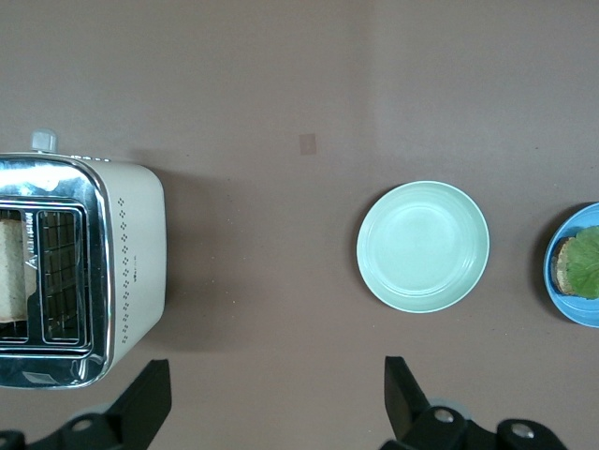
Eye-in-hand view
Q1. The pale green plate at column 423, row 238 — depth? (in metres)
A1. about 0.552 metres

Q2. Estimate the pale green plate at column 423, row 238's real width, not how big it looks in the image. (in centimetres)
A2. about 19.9 centimetres

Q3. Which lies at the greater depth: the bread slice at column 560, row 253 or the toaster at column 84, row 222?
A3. the bread slice

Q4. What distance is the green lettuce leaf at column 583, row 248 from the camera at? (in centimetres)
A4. about 53.8 centimetres

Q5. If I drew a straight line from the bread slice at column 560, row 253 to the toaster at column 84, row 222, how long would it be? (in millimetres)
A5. about 645 millimetres

